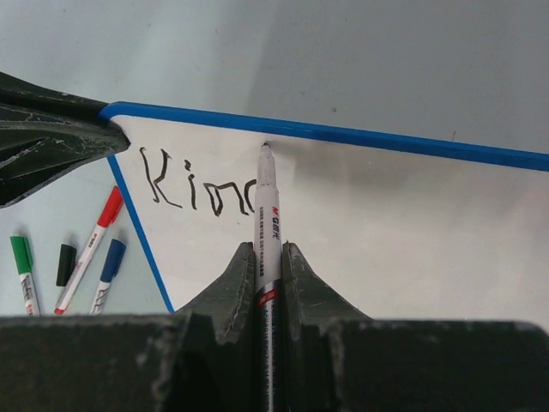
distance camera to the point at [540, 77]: 12.4 inches
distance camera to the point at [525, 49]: 12.6 inches
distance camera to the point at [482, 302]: 8.1 inches
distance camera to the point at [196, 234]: 9.3 inches
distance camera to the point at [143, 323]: 1.4 inches
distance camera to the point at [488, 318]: 8.4 inches
